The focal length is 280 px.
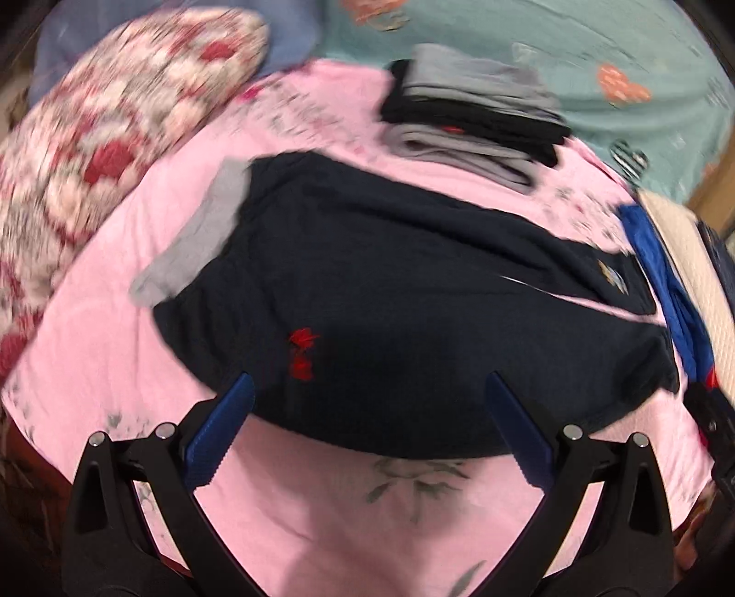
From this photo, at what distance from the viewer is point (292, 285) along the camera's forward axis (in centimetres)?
22.4

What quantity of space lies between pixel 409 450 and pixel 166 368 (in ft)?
0.610

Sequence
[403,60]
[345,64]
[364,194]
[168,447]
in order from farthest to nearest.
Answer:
1. [345,64]
2. [403,60]
3. [364,194]
4. [168,447]

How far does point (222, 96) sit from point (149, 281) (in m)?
0.418

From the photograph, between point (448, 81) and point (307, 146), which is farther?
point (307, 146)

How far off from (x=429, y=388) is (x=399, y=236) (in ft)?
0.466

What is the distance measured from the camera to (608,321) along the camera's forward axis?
25.4 cm

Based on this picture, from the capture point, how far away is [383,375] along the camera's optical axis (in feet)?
0.638

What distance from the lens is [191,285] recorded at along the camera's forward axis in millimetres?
178

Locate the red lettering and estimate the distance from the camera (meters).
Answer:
(301,352), 0.195 meters

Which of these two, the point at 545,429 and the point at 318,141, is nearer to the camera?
the point at 545,429

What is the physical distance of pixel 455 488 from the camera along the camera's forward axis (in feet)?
0.499

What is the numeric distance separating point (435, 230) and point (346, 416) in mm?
193

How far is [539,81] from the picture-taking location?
0.872 ft

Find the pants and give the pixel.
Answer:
[414, 299]

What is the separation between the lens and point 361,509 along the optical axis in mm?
139

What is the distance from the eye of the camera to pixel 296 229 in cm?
25.6

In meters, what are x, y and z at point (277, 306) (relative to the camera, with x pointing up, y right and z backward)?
(-0.011, -0.070, -0.213)

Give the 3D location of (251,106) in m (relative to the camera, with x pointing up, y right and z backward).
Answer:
(0.321, -0.201, -0.383)
